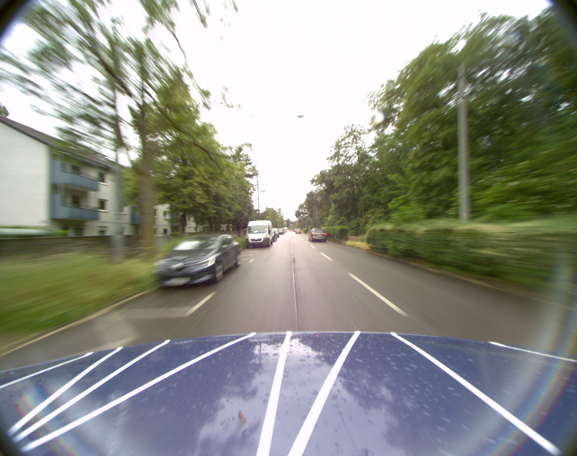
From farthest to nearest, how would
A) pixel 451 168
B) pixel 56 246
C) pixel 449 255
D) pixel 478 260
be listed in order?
pixel 451 168, pixel 56 246, pixel 449 255, pixel 478 260

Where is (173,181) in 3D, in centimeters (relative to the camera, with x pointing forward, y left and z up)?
(1413, 807, 343)

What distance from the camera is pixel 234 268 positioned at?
28.0ft

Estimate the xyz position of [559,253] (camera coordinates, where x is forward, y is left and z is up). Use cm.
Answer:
(378, -503, -44)

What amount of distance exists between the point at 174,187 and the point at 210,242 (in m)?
10.1

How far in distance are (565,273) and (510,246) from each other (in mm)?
1010

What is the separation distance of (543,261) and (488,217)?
8370mm

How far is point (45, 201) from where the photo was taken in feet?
52.0

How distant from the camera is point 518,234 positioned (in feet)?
15.0

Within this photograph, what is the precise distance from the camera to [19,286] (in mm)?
3846

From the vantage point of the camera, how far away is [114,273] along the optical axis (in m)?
5.31

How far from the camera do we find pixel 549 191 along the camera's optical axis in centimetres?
905

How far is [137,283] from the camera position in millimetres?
5505

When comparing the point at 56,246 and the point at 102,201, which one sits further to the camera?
the point at 102,201

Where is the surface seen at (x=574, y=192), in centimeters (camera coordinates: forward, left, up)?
(837, -1177, 157)

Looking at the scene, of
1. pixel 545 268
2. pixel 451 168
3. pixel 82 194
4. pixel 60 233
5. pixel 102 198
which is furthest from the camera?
pixel 102 198

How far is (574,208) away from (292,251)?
1331cm

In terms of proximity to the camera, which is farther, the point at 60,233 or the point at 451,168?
the point at 60,233

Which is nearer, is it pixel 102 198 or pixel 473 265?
pixel 473 265

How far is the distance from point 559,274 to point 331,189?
36.7 meters

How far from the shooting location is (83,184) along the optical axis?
1730cm

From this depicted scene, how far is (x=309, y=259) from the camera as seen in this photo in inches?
419

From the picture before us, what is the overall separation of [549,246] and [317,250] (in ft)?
36.9
